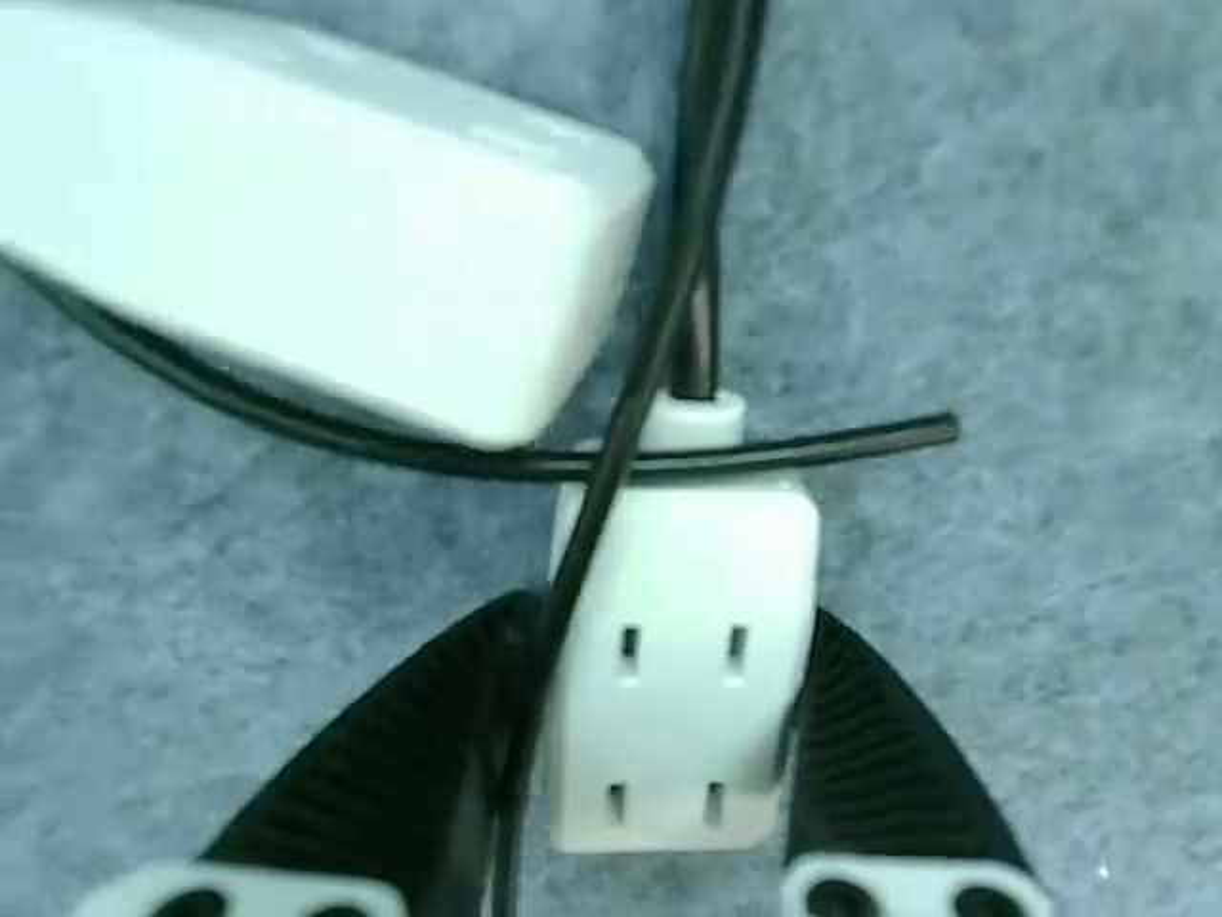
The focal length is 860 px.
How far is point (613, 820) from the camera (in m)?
0.11
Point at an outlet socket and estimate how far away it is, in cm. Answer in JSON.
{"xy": [678, 652], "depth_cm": 10.2}
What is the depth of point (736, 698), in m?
0.10
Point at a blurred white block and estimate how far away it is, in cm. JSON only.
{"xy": [327, 230], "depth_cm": 6.9}
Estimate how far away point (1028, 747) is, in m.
0.13
